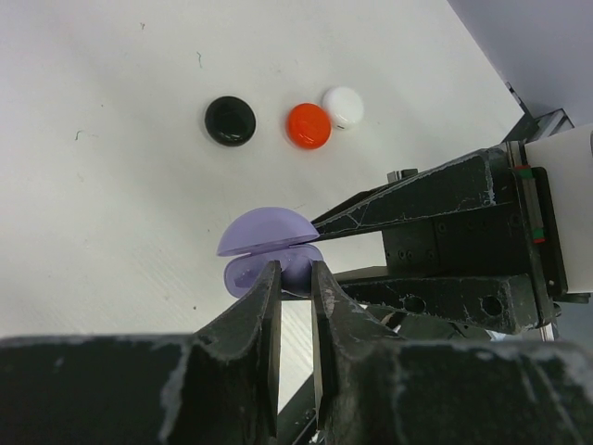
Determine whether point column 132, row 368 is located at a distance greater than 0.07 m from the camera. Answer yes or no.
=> no
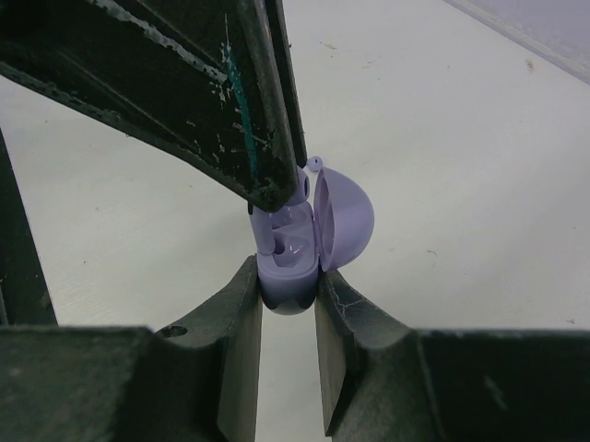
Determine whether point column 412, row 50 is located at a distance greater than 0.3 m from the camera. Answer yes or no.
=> yes
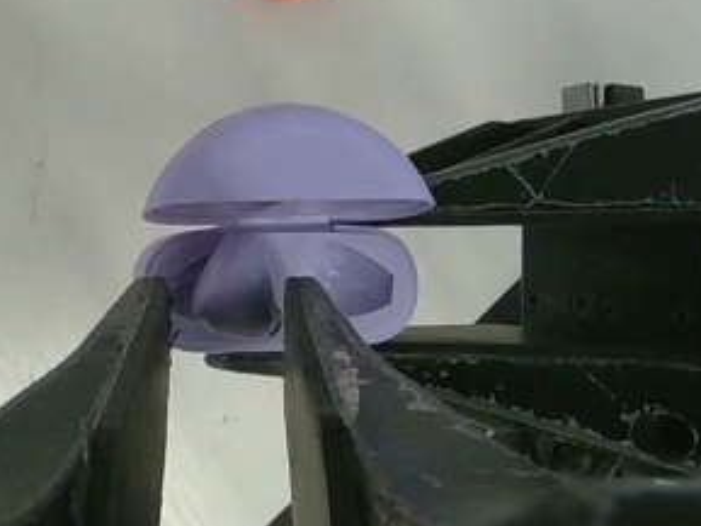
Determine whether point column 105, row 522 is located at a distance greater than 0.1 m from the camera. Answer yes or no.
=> no
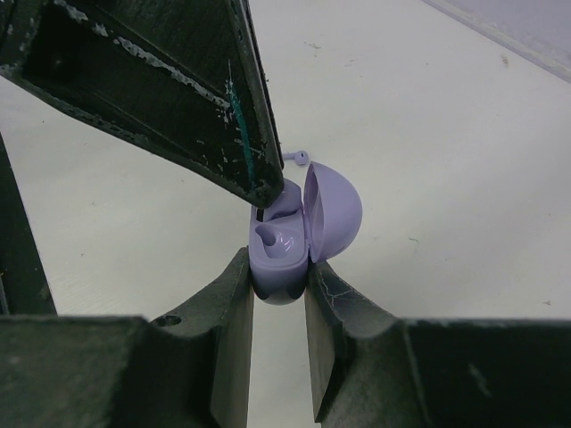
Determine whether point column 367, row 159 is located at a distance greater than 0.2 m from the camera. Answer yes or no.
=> yes
